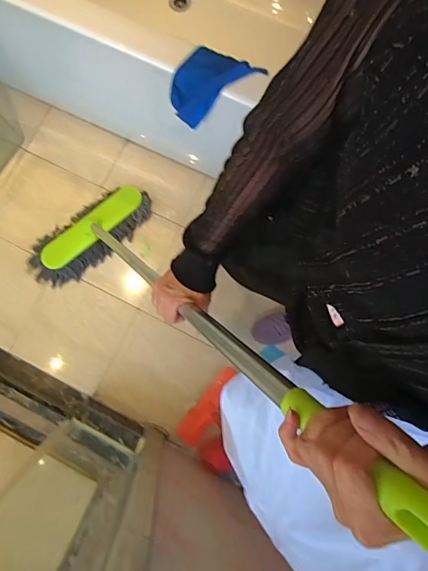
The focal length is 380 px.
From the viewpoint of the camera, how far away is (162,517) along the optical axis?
814 mm

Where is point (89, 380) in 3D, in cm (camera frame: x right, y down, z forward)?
(-39.1, 29.0, 120.0)

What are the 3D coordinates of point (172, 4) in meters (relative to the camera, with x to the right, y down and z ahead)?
(-0.136, -0.924, 1.157)

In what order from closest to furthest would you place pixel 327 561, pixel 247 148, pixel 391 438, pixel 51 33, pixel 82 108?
pixel 391 438, pixel 247 148, pixel 327 561, pixel 51 33, pixel 82 108

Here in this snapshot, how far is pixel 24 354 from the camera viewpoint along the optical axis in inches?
47.27

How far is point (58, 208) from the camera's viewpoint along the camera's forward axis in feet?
4.083

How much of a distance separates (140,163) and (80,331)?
595mm

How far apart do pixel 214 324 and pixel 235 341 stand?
2.12 inches

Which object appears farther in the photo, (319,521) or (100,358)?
(100,358)

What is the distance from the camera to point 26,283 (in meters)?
1.221

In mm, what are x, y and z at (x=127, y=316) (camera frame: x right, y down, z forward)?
(-285, 94, 1236)

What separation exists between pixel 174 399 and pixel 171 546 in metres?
0.506

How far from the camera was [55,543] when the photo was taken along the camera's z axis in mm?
1368

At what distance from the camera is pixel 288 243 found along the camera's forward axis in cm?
42.7

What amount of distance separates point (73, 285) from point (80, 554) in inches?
31.48

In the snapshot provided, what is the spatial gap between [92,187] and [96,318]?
1.464 ft

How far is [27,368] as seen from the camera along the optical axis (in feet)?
3.903

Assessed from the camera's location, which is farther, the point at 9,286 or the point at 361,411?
the point at 9,286

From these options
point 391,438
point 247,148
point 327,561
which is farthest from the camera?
point 327,561

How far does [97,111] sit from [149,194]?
1.031 feet

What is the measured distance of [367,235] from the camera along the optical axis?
0.714 feet

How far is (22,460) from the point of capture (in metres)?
1.449

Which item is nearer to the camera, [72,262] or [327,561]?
[327,561]
